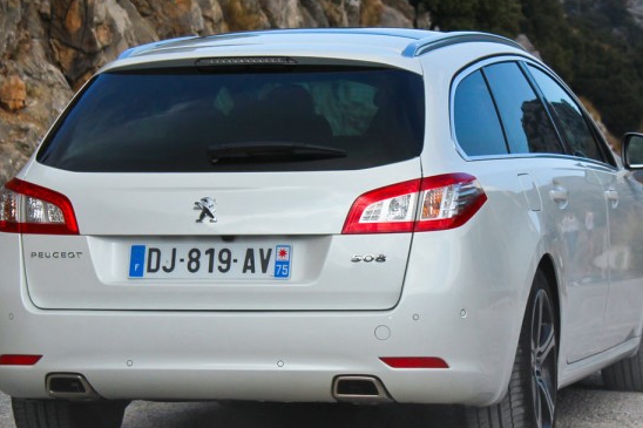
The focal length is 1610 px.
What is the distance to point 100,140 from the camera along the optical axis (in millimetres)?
5994

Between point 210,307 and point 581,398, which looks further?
point 581,398

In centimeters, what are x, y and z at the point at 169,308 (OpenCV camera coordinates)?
(-53, 33, 565)

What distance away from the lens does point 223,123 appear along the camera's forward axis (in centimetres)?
590

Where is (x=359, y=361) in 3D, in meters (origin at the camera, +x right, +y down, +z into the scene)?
(0.13, 0.51, 5.51)

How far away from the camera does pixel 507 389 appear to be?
19.2 ft

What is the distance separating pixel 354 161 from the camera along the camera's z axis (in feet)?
18.5

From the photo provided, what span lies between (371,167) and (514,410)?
3.56ft

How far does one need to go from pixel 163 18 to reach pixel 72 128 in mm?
30488

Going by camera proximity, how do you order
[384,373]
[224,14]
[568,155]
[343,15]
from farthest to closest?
[343,15] → [224,14] → [568,155] → [384,373]

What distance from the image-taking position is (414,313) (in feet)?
18.0

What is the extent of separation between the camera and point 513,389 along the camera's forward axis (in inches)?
233

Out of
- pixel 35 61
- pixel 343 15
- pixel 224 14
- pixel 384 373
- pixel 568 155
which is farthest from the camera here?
pixel 343 15

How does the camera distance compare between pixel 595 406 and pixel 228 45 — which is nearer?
pixel 228 45

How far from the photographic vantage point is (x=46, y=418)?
6228 millimetres

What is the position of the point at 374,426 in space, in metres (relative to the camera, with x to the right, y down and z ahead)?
(0.24, 0.95, 7.19)

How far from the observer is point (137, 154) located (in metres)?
5.89

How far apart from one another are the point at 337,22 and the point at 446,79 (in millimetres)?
47765

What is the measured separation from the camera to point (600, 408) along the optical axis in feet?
25.6

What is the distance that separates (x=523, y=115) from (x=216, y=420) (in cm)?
200

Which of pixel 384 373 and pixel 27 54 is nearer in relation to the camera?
pixel 384 373

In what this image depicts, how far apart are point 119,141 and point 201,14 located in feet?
105

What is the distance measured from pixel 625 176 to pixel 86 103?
3.21 m
